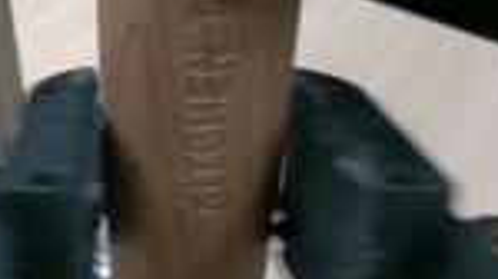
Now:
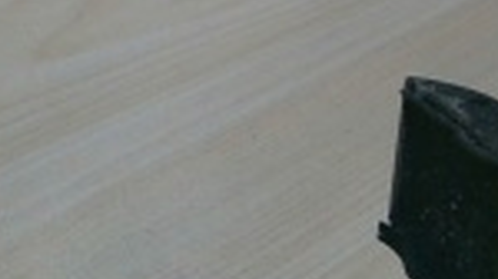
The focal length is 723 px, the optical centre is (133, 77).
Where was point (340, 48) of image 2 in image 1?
out of view
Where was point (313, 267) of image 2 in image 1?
out of view
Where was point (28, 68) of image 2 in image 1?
out of view
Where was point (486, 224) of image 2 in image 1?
on the gripper
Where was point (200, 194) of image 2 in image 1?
out of view
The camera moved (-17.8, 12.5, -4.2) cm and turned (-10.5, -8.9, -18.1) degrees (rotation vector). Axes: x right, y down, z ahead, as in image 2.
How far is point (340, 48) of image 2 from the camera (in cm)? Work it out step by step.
In image 1: out of view, so can't triangulate
Estimated depth: about 25.4 cm
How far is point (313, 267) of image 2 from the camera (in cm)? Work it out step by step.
In image 1: out of view, so can't triangulate
Estimated depth: about 20.0 cm
